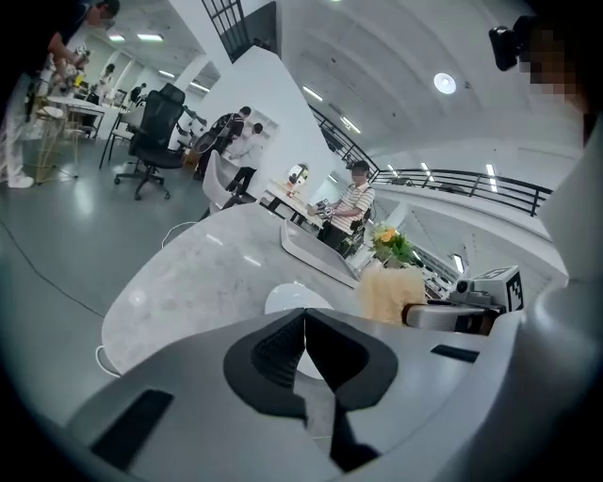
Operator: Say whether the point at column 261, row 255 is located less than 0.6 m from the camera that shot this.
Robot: yes
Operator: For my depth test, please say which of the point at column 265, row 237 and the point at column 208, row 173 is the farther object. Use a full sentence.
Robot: Of the point at column 265, row 237 and the point at column 208, row 173, the camera is farther from the point at column 208, row 173.
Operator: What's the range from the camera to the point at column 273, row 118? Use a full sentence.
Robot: Along the camera's viewing axis, the point at column 273, row 118 is 2.542 m out.
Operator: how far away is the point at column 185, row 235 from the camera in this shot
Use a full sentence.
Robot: The z-distance from the camera to the point at column 185, row 235 is 0.166 m.
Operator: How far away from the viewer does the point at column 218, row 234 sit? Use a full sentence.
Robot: Relative to the camera, the point at column 218, row 234 sits at a depth of 0.223 m.
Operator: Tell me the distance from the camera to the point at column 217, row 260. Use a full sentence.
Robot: The distance from the camera to the point at column 217, row 260 comes out to 0.176 m.
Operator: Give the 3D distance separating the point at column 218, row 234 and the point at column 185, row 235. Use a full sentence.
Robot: The distance from the point at column 218, row 234 to the point at column 185, row 235 is 0.060 m.
